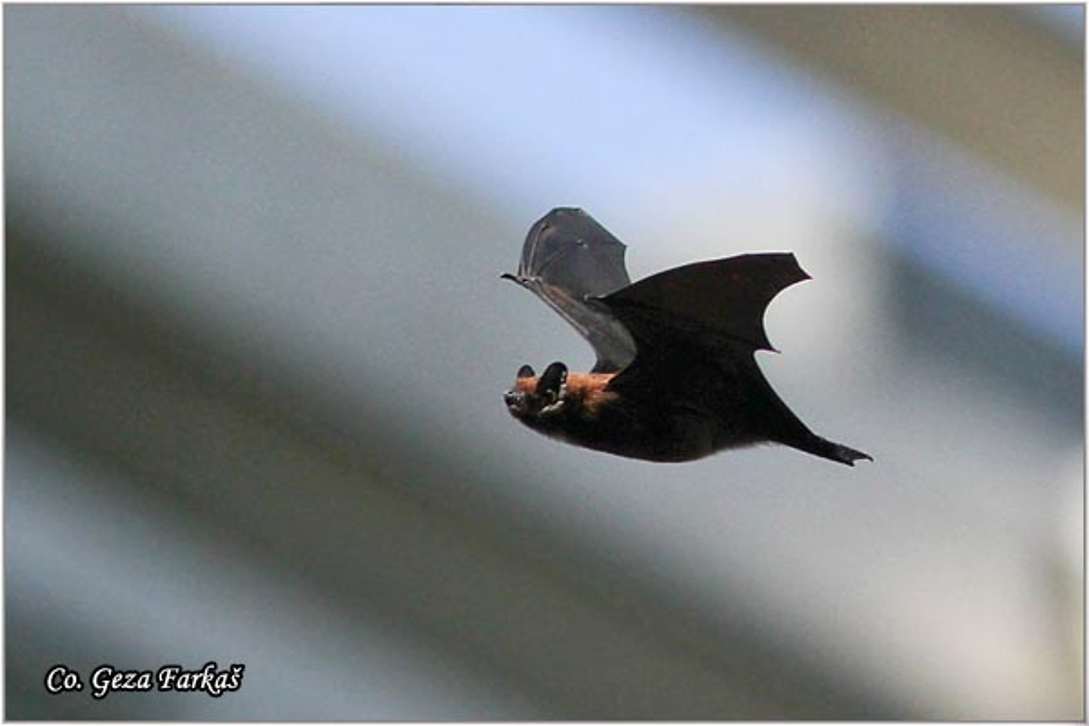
- i need the depth for the flying bat located at x=656, y=351
A rough figure will do.
- Depth: 62 cm.
